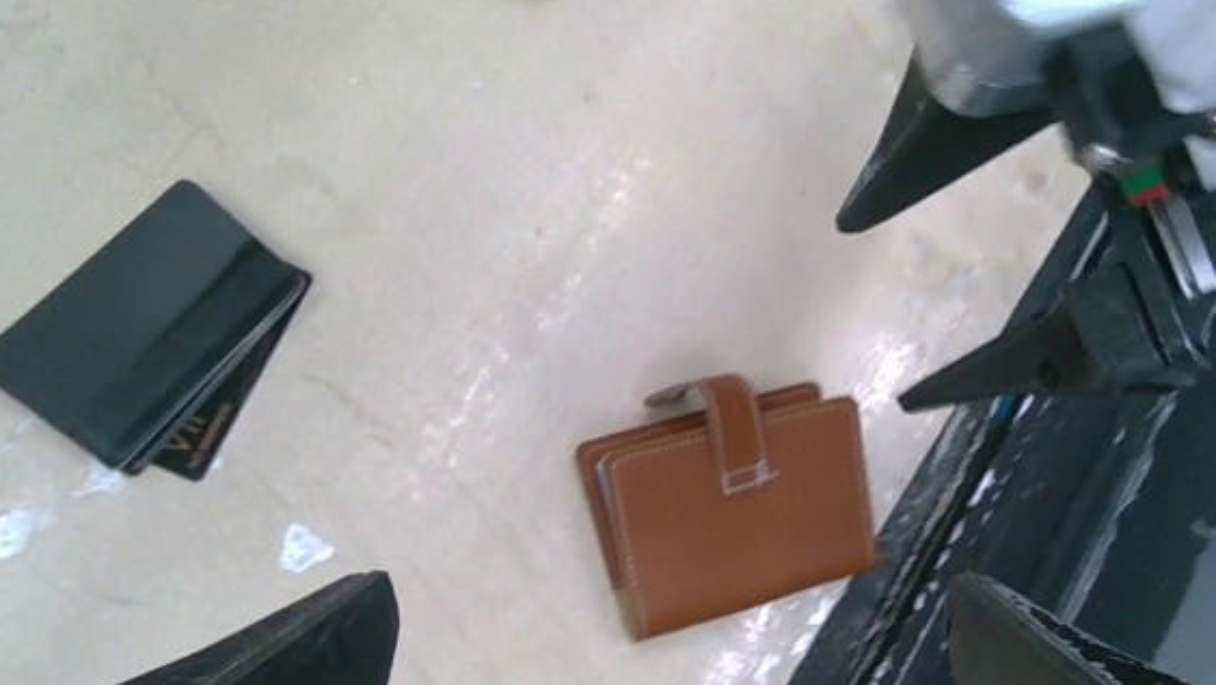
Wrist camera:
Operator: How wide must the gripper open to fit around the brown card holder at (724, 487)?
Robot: 10.8 cm
